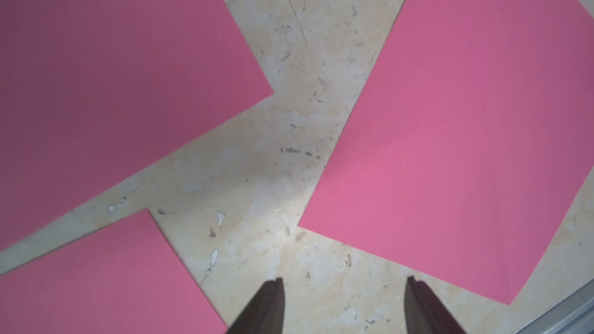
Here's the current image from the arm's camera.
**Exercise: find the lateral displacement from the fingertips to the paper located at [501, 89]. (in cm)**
Right: 10.2 cm

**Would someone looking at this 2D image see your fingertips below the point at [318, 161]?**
Yes

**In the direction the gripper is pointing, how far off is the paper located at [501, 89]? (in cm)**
9.1 cm

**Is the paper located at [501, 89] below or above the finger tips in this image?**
Above

